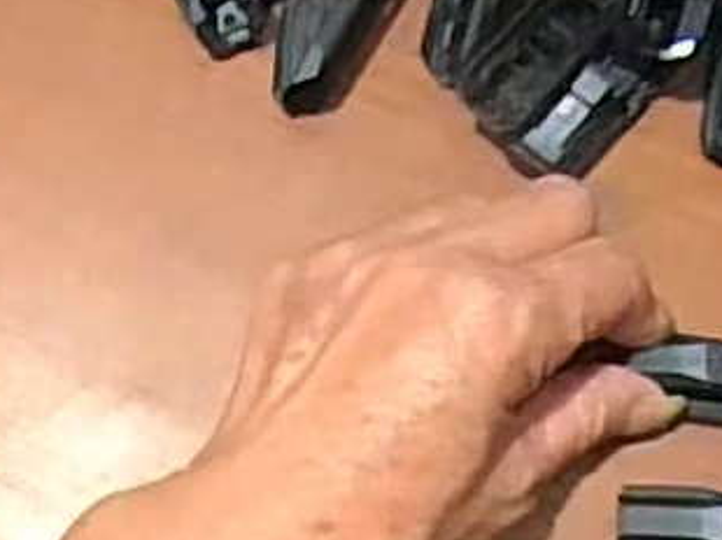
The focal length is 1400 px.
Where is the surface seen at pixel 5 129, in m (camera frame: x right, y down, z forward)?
(-0.100, -0.040, 0.390)

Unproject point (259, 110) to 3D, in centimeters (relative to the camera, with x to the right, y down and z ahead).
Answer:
(-2.9, -4.5, 39.4)

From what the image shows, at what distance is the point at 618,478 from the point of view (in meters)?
0.358

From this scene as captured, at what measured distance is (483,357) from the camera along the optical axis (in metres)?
0.304

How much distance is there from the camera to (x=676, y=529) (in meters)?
0.343

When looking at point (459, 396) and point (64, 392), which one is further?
point (64, 392)

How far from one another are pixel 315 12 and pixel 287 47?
0.012 metres

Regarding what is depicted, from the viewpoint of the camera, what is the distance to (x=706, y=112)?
39.0 cm

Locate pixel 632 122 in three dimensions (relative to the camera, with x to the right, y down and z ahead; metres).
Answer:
(0.074, -0.040, 0.388)

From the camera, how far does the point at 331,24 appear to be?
14.95 inches

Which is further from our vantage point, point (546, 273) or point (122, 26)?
point (122, 26)

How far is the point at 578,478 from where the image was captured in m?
0.362

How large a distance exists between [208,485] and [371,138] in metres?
0.124

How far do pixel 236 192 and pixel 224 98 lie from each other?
1.10 inches

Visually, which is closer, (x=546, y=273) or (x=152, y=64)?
(x=546, y=273)

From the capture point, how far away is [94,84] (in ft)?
1.294

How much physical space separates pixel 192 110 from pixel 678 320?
0.144 metres

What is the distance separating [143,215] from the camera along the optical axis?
1.257ft

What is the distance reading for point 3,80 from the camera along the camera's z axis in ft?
1.293

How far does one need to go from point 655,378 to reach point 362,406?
84mm

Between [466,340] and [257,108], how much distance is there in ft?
0.394
